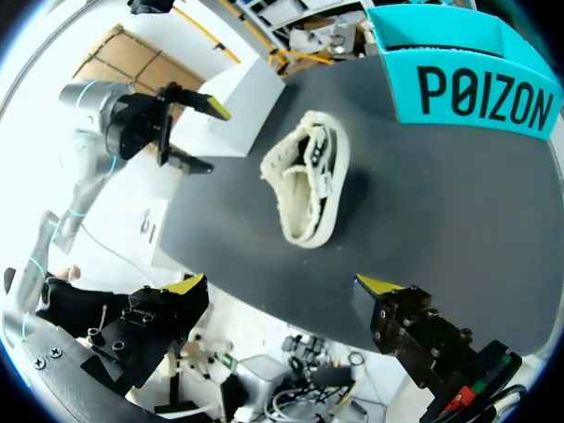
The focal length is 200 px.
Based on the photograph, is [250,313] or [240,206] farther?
[250,313]

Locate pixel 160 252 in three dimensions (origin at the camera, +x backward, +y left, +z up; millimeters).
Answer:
(-1083, 780, -263)

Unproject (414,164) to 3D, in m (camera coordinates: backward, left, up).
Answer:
(-0.263, -0.215, 0.076)

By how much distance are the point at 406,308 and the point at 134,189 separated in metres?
1.673

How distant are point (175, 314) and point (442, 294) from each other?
0.963ft

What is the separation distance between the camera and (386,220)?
267mm

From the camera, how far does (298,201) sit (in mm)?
325

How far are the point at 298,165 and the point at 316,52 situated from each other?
7.449 ft

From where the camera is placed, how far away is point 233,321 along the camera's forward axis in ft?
4.164

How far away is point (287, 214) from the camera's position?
0.315 metres

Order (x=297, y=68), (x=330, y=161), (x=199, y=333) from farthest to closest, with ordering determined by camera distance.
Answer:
1. (x=297, y=68)
2. (x=199, y=333)
3. (x=330, y=161)

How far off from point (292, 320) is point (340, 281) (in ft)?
0.348

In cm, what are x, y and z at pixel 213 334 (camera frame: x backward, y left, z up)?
(-135.1, 57.7, -102.8)

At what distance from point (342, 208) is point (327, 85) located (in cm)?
35.6

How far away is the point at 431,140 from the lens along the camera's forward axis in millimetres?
252

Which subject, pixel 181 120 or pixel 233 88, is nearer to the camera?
pixel 233 88

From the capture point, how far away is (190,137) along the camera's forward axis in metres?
0.511

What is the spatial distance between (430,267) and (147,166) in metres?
1.699

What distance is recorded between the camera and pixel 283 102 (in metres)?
0.517

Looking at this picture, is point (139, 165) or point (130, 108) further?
point (139, 165)

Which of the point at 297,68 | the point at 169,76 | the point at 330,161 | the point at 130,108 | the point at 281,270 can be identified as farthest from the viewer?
the point at 297,68

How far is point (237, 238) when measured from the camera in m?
0.433

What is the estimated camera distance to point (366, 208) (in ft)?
0.955
